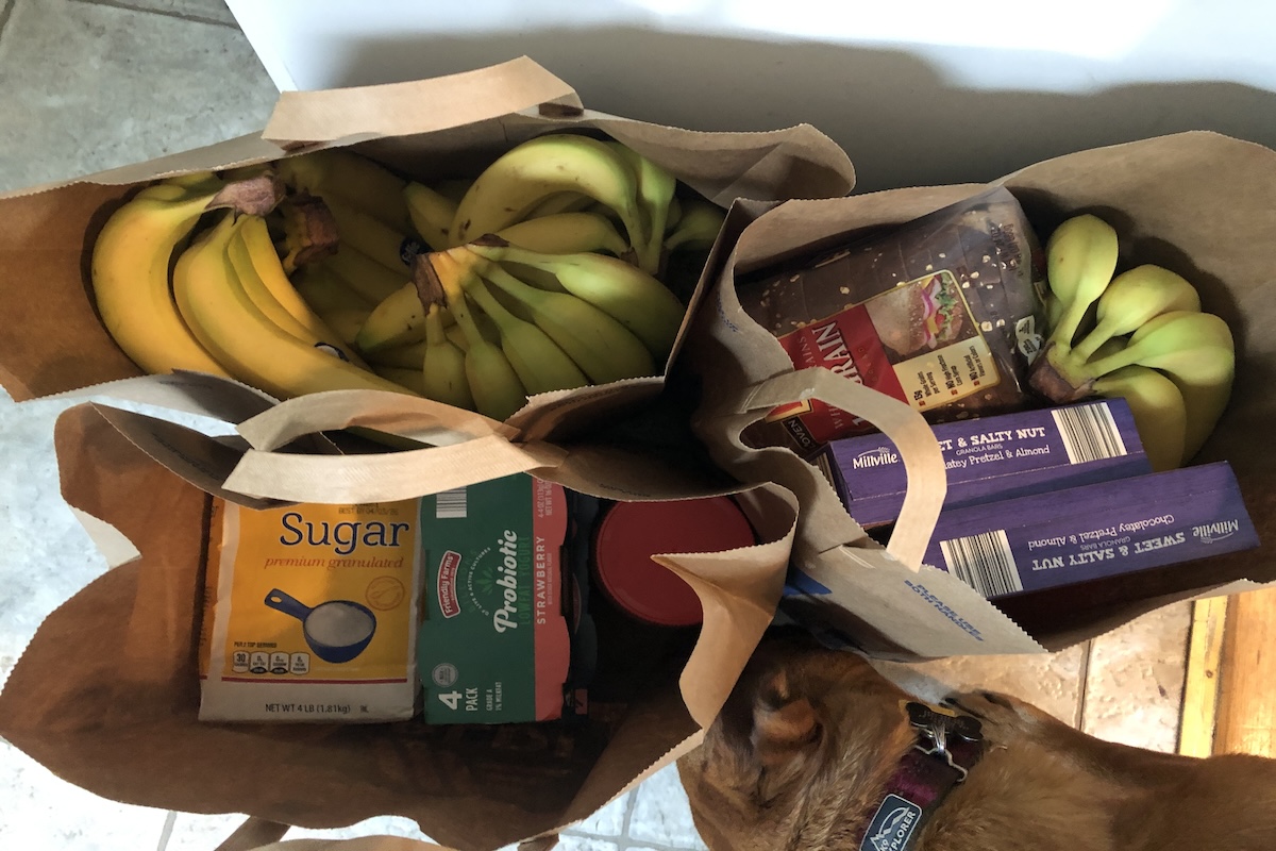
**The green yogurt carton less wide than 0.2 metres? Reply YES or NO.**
YES.

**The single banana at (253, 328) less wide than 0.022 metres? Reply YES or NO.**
NO.

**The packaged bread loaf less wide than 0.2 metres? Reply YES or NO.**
YES.

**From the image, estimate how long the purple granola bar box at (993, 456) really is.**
Around 0.166 metres.

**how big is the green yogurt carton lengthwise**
Around 0.148 metres.

